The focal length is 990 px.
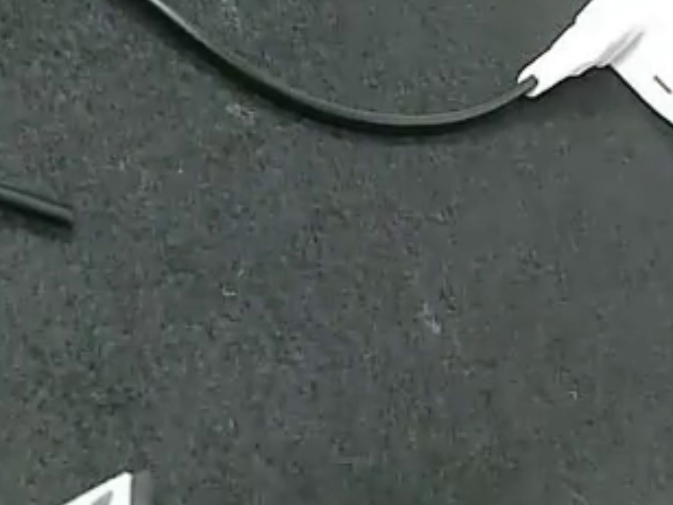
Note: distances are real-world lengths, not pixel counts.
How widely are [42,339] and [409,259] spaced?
0.089 metres

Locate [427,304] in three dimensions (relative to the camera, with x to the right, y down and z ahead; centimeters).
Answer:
(2.0, 1.2, 22.5)

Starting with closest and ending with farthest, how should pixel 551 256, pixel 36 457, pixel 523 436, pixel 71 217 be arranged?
pixel 36 457
pixel 71 217
pixel 523 436
pixel 551 256

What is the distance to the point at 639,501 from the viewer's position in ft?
0.747

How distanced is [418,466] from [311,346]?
3.3cm

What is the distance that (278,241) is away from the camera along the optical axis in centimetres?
21.3

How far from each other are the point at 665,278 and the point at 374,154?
0.278ft

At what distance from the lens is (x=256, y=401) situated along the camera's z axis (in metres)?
0.192

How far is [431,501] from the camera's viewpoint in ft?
0.659

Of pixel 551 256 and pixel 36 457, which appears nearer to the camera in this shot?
pixel 36 457

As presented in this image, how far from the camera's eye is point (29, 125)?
19.7cm

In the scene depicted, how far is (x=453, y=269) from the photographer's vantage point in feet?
0.769

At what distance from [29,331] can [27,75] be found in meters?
0.058

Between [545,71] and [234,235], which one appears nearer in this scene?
[234,235]

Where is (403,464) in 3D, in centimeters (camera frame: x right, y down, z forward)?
(1.4, 4.3, 20.2)

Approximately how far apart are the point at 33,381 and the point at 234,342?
0.042 metres

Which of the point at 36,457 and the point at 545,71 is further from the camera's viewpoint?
the point at 545,71

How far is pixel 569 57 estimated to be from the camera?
278 mm

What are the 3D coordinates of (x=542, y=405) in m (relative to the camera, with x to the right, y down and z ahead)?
(0.046, 0.034, 0.228)

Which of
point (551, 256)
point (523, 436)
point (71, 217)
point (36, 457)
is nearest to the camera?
point (36, 457)

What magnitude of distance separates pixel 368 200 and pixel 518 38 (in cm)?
8.2

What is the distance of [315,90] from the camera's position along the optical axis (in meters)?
0.240

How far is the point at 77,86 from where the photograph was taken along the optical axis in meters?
0.207
